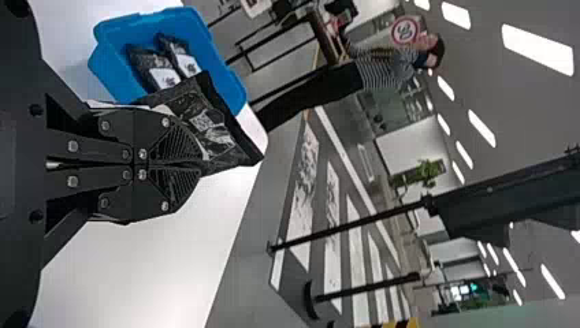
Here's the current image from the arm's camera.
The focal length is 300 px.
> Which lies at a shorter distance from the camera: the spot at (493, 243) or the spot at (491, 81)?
The spot at (493, 243) is in front.
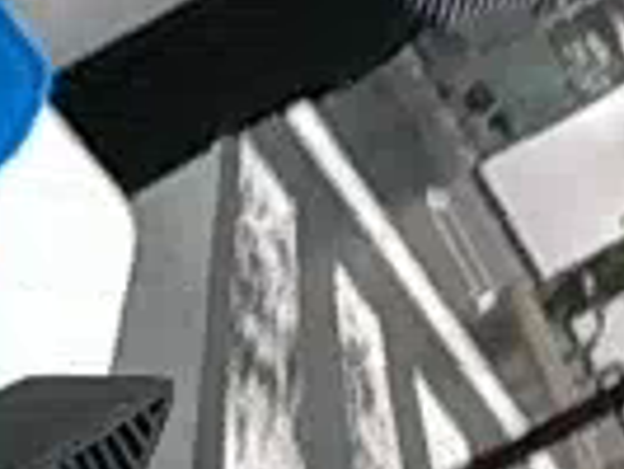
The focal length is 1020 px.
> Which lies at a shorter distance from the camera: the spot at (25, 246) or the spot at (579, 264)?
The spot at (25, 246) is in front.
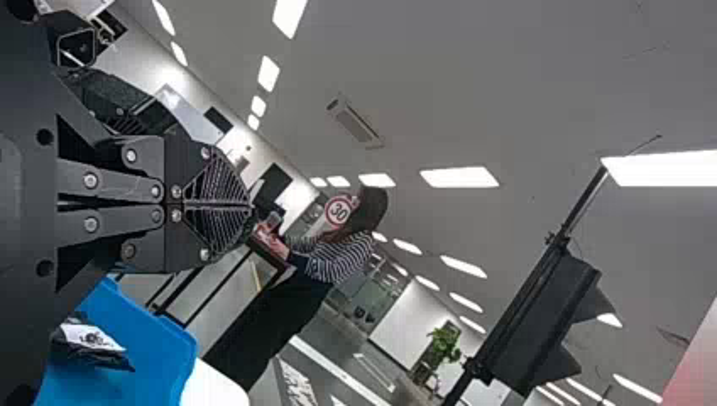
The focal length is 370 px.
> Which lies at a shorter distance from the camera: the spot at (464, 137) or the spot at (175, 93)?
The spot at (464, 137) is in front.
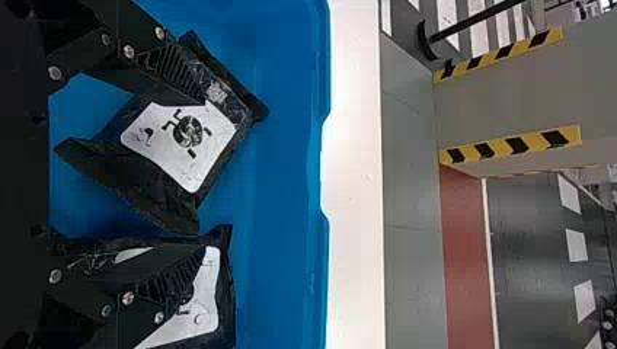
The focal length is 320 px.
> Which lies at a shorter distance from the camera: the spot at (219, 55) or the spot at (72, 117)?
The spot at (72, 117) is in front.
